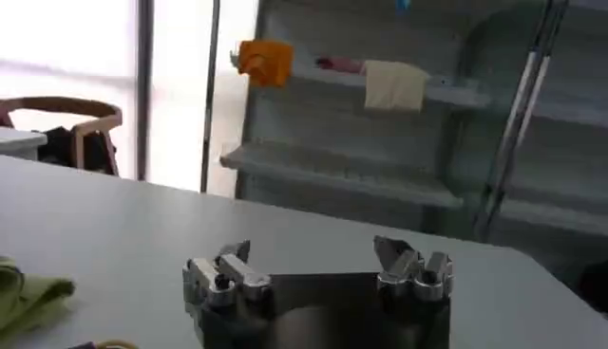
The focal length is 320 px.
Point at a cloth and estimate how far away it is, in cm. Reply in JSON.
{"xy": [395, 80], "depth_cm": 105.3}
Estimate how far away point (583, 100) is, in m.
1.265
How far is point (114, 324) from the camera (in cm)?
29.0
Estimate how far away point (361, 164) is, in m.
1.391
